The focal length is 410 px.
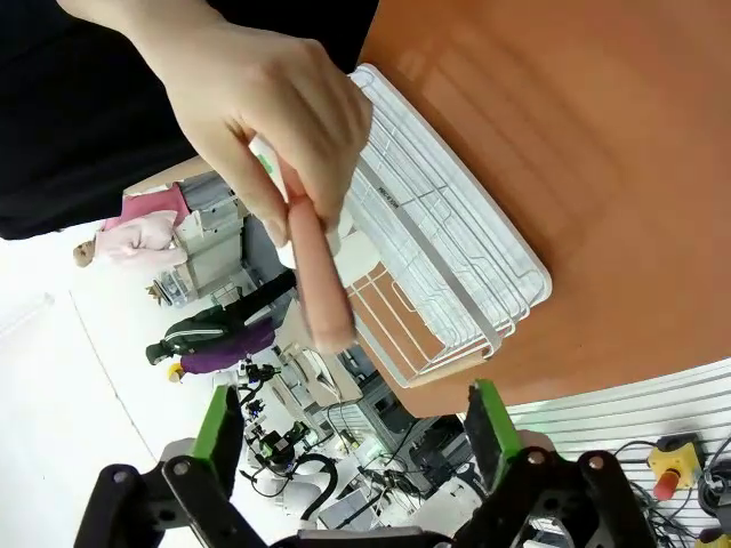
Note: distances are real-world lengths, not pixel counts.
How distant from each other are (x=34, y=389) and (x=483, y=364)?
6.29 m

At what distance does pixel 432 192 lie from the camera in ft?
1.95

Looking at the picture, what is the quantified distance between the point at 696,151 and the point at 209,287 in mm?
5666

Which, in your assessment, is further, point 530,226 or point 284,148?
point 530,226

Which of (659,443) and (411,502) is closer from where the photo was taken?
(659,443)

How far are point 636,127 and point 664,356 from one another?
0.27m

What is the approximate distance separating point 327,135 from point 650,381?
23.66 inches

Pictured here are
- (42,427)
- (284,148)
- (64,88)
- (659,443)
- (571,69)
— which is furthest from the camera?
(42,427)

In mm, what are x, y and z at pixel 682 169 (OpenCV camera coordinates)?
(293, -105, 293)

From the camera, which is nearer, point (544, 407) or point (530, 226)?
point (530, 226)

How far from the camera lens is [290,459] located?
996 millimetres

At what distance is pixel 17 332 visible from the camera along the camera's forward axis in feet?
15.04

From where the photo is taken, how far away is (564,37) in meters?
0.32

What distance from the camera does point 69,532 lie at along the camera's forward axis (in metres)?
3.72

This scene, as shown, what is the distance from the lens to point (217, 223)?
3.82 m

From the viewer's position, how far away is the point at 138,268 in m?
2.81

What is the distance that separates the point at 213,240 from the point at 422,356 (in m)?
4.13

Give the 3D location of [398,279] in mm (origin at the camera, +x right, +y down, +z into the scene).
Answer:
(61, -8, 789)

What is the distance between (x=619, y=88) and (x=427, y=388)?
79.4 cm

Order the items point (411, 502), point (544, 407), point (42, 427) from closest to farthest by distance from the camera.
point (544, 407) < point (411, 502) < point (42, 427)

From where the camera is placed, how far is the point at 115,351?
5080 mm

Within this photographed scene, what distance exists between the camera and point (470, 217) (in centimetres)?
56.3

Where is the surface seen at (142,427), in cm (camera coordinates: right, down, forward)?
(-299.9, 193.2, 475.9)
